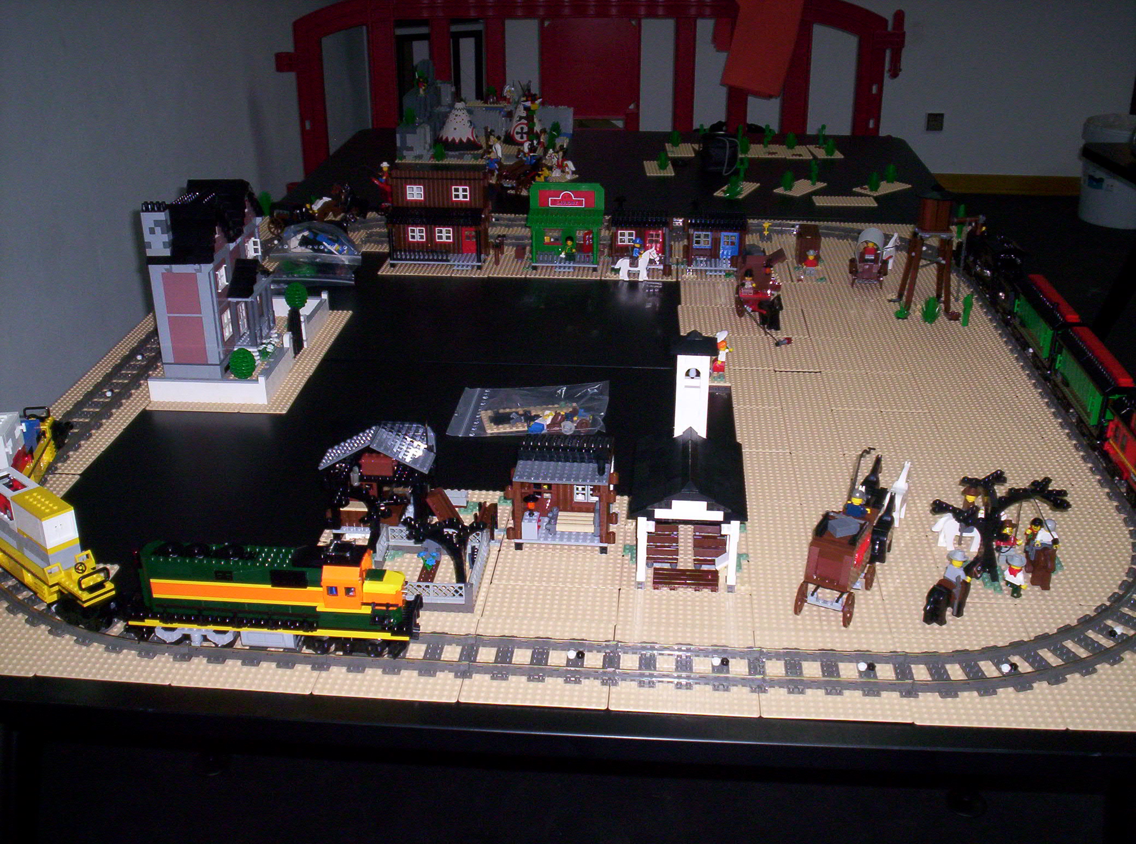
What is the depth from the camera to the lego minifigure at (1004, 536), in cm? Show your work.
Opposite edges: (1006, 518), (1005, 552)
Real span parallel to the image plane ~ 3.4 cm
Apparent span = sqrt((1006 - 1005)**2 + (552 - 518)**2) = 34 px
Focal length ~ 1210 px
Distance from the camera = focal length * real span / apparent span = 1210 * 3.4 / 34 = 121.0 cm
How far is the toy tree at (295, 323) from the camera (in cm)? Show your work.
Opposite edges: (293, 282), (300, 352)
Real span parallel to the image plane ~ 10.5 cm
Apparent span = sqrt((300 - 293)**2 + (352 - 282)**2) = 70 px
Distance from the camera = focal length * real span / apparent span = 1210 * 10.5 / 70 = 181.5 cm
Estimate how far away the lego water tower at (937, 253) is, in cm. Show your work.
Opposite edges: (934, 190), (904, 318)
Real span parallel to the image plane ~ 20.4 cm
Apparent span = sqrt((934 - 904)**2 + (318 - 190)**2) = 131 px
Distance from the camera = focal length * real span / apparent span = 1210 * 20.4 / 131 = 188.4 cm
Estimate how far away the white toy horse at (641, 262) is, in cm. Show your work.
Opposite edges: (618, 275), (659, 259)
Real span parallel to the image plane ~ 7.3 cm
Apparent span = sqrt((659 - 618)**2 + (275 - 259)**2) = 44 px
Distance from the camera = focal length * real span / apparent span = 1210 * 7.3 / 44 = 200.8 cm
